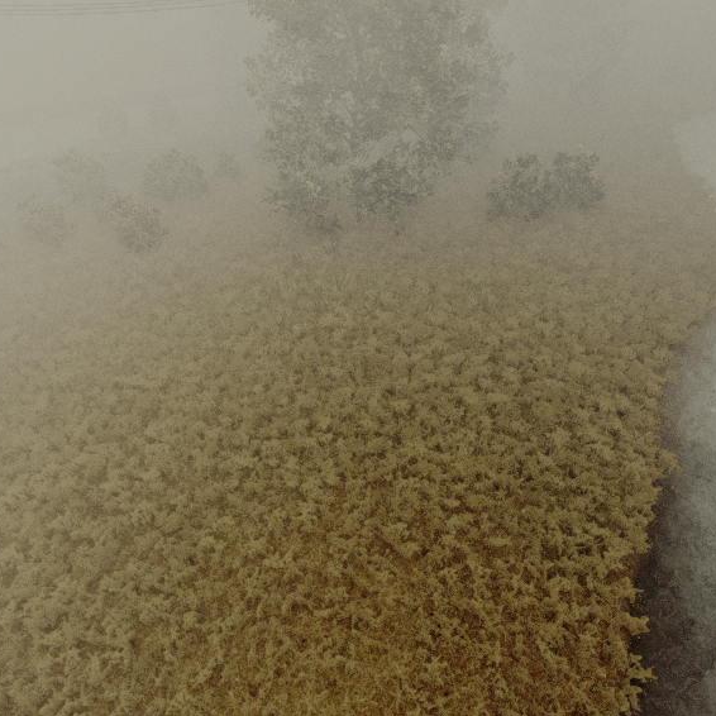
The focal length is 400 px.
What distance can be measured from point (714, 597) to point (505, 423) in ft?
20.8

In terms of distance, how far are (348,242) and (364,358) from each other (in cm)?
953

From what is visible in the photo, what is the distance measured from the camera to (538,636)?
877cm

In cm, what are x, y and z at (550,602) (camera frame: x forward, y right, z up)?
(946, 454, -580)

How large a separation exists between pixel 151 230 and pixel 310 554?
23159 mm

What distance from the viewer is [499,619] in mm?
9418

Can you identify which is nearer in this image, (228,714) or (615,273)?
(228,714)

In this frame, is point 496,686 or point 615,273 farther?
point 615,273

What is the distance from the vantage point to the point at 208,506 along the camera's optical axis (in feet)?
38.1

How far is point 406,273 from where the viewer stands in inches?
800

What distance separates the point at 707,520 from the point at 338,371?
12.2 metres

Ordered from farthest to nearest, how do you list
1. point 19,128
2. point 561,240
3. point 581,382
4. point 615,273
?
1. point 19,128
2. point 561,240
3. point 615,273
4. point 581,382

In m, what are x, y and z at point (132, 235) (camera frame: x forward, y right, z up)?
(23.56, -13.22, 7.07)

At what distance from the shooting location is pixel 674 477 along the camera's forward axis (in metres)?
12.3

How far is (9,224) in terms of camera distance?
26471 millimetres

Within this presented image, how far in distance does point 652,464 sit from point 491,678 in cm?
809

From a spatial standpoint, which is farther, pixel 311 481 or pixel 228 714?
pixel 311 481

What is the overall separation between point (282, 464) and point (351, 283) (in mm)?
10202

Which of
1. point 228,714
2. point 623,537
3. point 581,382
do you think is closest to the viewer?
point 228,714
